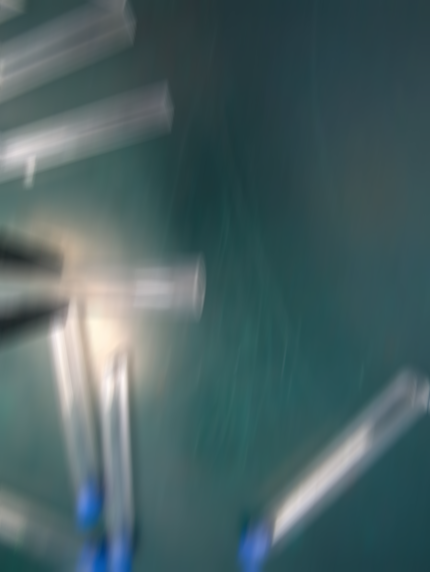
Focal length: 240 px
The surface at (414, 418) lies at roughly 15.6 cm from the camera.
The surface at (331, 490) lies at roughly 16.5 cm from the camera.
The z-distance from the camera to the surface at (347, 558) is 16.9 cm.
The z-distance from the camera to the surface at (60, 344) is 17.0 cm.
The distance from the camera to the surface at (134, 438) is 17.3 cm.
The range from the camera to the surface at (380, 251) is 14.8 cm.
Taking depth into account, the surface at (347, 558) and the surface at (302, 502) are 4.9 cm apart.
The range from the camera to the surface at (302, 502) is 16.7 cm.
